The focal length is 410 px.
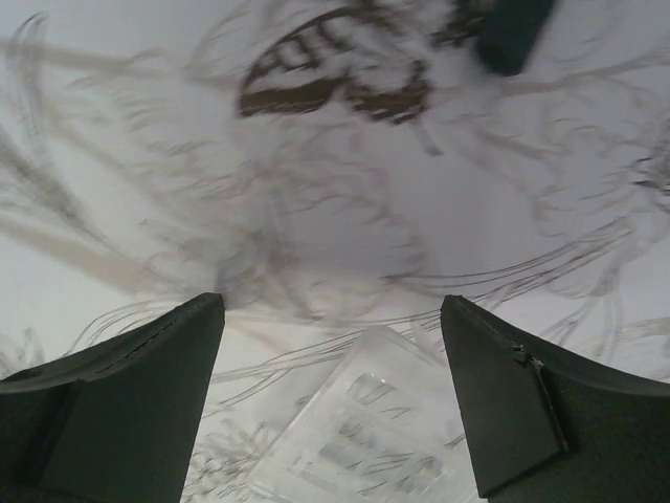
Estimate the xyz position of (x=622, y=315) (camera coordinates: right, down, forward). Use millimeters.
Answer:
(114, 25, 163)

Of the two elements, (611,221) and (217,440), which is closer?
(611,221)

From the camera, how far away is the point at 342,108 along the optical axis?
13.0cm

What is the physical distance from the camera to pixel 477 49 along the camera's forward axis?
121 millimetres

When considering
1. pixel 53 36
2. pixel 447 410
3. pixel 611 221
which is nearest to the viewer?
pixel 53 36

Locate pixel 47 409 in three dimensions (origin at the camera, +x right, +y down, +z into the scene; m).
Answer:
(-0.042, 0.023, 0.059)

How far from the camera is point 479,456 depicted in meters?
0.11

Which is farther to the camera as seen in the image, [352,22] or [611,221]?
[611,221]

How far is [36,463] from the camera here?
6.1cm

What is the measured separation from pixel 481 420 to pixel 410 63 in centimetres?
10.6

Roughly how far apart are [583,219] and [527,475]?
0.10 metres

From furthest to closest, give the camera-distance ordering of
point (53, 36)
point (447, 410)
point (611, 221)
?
point (447, 410)
point (611, 221)
point (53, 36)

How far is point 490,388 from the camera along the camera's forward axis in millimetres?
103

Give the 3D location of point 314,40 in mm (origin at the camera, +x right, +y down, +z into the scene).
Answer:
(-7, -64, 122)

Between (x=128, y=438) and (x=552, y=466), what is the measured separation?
82 mm

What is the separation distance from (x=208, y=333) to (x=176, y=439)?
0.112ft

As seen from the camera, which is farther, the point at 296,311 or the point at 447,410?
the point at 447,410

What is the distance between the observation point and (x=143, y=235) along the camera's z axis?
0.464 ft

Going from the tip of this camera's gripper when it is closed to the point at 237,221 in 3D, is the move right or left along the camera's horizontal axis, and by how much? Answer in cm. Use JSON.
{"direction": "left", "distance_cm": 2.9}

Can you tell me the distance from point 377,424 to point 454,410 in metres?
0.03

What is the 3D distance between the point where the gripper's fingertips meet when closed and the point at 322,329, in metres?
0.01

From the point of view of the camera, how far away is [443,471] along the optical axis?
189mm

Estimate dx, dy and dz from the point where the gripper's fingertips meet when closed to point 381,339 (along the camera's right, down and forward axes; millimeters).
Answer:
(23, 15, 12)

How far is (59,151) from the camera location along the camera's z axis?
13.0 cm

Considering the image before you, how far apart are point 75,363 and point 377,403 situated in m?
0.12

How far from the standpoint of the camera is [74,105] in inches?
4.94

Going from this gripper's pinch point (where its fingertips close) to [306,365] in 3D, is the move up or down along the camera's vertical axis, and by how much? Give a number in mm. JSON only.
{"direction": "down", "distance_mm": 26}
